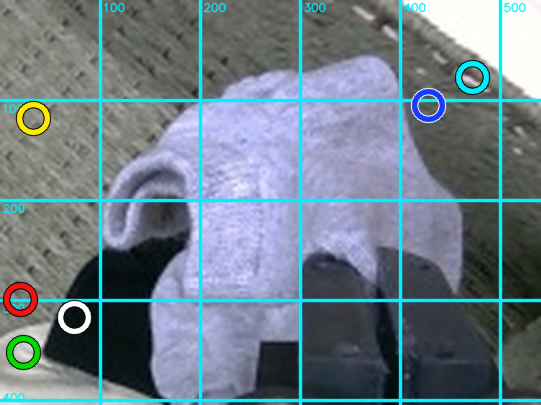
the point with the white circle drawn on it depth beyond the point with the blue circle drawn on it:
4.9 centimeters
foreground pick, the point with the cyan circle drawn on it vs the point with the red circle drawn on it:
the point with the cyan circle drawn on it
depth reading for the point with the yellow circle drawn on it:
34.3 centimeters
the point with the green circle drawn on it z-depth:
29.7 centimeters
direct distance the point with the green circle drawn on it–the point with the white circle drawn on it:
2.9 centimeters
